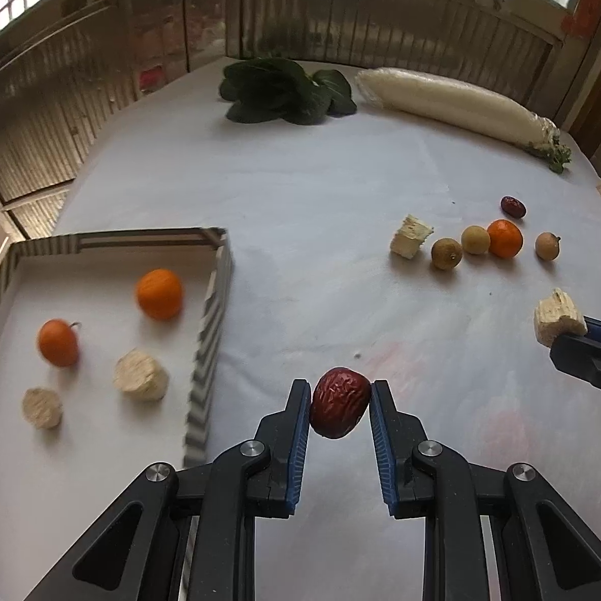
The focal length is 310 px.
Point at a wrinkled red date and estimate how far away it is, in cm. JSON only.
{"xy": [340, 398], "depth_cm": 11.0}
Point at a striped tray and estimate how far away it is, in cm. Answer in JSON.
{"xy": [145, 246], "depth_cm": 18.2}
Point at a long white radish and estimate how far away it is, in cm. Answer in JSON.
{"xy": [456, 102], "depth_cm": 31.8}
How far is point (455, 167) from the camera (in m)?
0.301
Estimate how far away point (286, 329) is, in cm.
18.9
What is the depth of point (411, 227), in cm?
20.8
